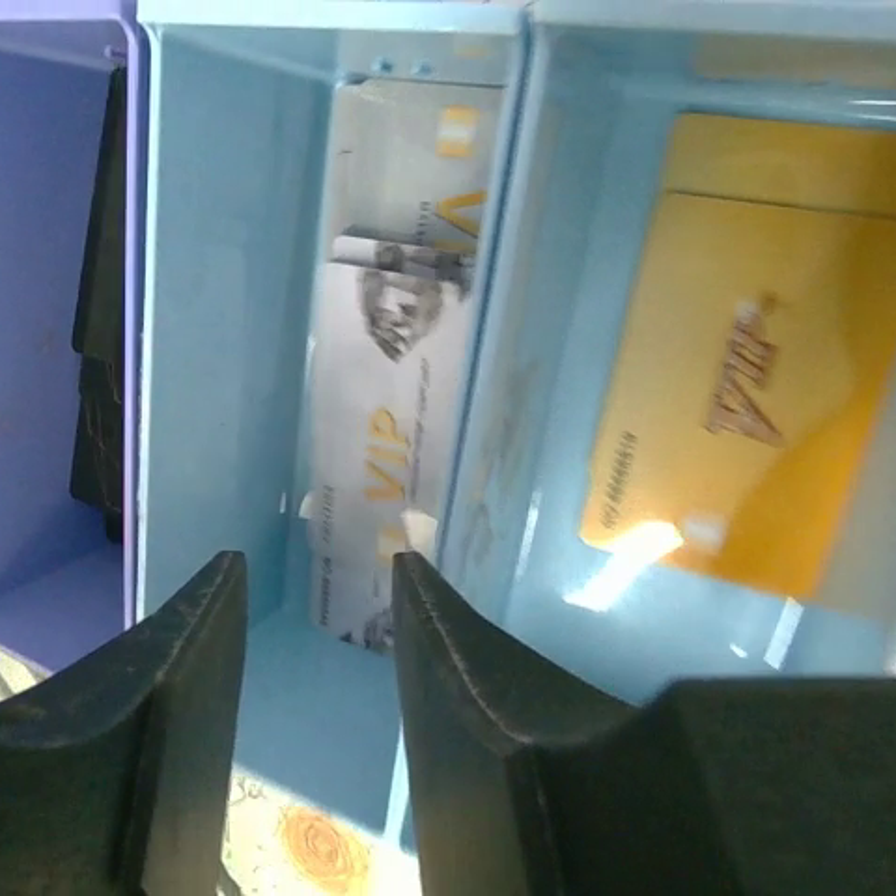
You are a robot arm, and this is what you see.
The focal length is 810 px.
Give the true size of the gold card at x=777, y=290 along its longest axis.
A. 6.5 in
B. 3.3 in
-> B. 3.3 in
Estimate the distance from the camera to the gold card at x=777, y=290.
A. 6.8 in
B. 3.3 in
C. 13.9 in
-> A. 6.8 in
